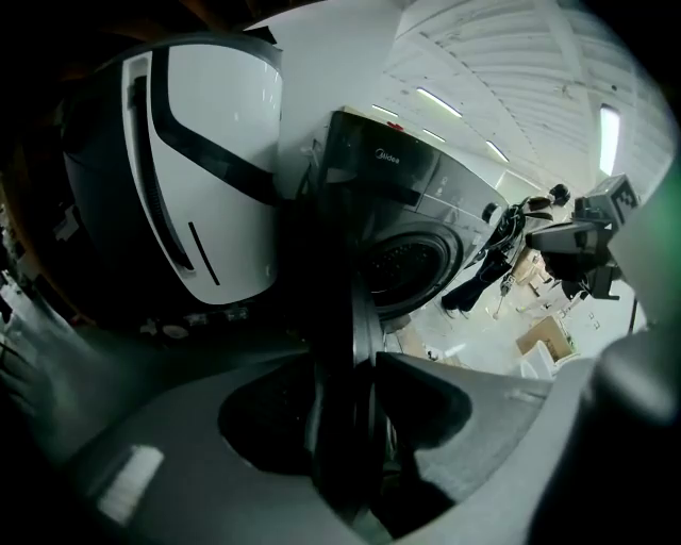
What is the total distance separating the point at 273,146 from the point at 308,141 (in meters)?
1.165

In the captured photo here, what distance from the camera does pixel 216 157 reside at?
0.829ft

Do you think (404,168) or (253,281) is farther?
(253,281)

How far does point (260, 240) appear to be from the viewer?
0.477 metres

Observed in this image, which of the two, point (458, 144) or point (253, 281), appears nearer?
point (253, 281)

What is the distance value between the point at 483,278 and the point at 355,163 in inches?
63.71

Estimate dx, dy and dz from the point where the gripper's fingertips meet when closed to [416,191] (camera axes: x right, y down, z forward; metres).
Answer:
(0.138, -0.218, 0.170)

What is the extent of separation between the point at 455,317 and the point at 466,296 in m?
0.283

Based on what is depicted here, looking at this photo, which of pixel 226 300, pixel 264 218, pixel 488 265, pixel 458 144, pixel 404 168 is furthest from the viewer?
pixel 458 144

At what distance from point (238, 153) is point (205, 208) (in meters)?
0.153

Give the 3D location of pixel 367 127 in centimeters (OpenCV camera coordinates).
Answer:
(3.9, -23.3, 20.0)

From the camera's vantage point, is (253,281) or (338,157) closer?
(338,157)

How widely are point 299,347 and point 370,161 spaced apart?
30.29 inches

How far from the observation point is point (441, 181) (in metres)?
0.269

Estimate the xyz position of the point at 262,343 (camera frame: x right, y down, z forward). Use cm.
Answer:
(-37.8, 32.4, 67.5)

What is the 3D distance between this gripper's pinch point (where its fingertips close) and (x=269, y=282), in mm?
602

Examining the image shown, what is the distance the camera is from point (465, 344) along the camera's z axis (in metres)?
1.290

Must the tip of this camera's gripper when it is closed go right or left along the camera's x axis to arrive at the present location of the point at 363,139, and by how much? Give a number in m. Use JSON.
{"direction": "right", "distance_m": 0.025}

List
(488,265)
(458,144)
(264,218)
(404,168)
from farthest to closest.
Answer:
(458,144), (488,265), (264,218), (404,168)

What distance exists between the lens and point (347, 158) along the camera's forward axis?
23.1 cm

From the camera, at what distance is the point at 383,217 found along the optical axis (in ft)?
1.044

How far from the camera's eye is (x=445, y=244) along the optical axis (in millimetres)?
412

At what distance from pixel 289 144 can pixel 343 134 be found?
1.377 m

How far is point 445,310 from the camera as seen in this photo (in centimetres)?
155.2

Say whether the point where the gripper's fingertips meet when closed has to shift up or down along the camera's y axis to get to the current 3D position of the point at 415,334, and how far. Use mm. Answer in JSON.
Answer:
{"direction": "down", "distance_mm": 336}

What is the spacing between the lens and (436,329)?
1.347 metres

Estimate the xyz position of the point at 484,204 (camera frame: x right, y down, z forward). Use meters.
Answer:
(0.376, -0.185, 0.323)
